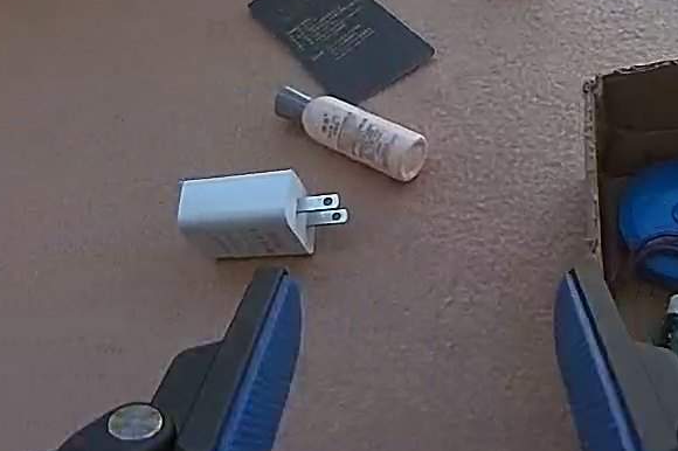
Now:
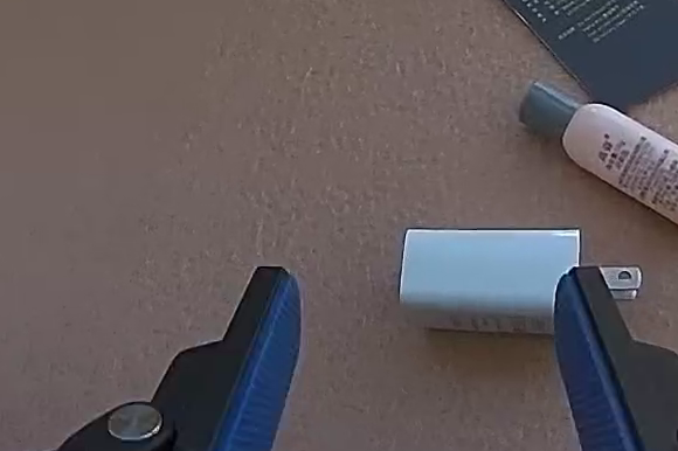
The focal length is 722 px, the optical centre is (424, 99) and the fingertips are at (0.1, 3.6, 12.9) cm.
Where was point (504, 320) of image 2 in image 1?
[251, 238]
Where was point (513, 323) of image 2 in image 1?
[260, 242]
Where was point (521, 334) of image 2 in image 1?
[276, 259]
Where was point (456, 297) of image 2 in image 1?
[213, 222]
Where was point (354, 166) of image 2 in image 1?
[170, 160]
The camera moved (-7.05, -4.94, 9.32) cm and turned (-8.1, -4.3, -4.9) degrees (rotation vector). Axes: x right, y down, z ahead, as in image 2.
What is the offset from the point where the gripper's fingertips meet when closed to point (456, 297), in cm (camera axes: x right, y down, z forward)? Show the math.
In image 1: (213, 222)
Lens distortion: small
Without the rotation = (213, 222) rotated by (8.1, 4.3, 4.9) degrees = (268, 102)
Shift in y = 102 - 297 = -195 px
Pixels from centre = 102 - 99 = 3 px
Depth = (focal length * move down - pixels from centre * move ahead) / shift = (722 * (-4.94) - 3 * 9.32) / (-195) = (-3566.68 - 27.96) / (-195) = -3594.64 / (-195) = 18.4 cm
Right of the camera = (x - centre x) * depth / focal length = (456 - 424) * 18.4 / 722 = 0.8 cm
Down from the camera = (y - centre y) * depth / focal length = (297 - 99) * 18.4 / 722 = 5.0 cm
Offset = (right, down, depth) - fingertips = (0.8, 5.0, 18.4) - (0.1, 3.6, 12.9) = (0.7, 1.4, 5.5) cm
Is that point where the fingertips would close? no
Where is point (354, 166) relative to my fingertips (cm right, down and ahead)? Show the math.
In image 1: (170, 160)
Lens distortion: small
Without the rotation = (170, 160) rotated by (8.1, 4.3, 4.9) degrees = (230, 38)
Shift in y = 38 - 166 = -128 px
Pixels from centre = 38 - 99 = -61 px
Depth = (focal length * move down - pixels from centre * move ahead) / shift = (722 * (-4.94) - (-61) * 9.32) / (-128) = (-3566.68 - (-568.52)) / (-128) = -2998.16 / (-128) = 23.4 cm
Right of the camera = (x - centre x) * depth / focal length = (354 - 424) * 23.4 / 722 = -2.3 cm
Down from the camera = (y - centre y) * depth / focal length = (166 - 99) * 23.4 / 722 = 2.2 cm
Offset = (right, down, depth) - fingertips = (-2.3, 2.2, 23.4) - (0.1, 3.6, 12.9) = (-2.4, -1.4, 10.5) cm
Is that point where the fingertips would close? no
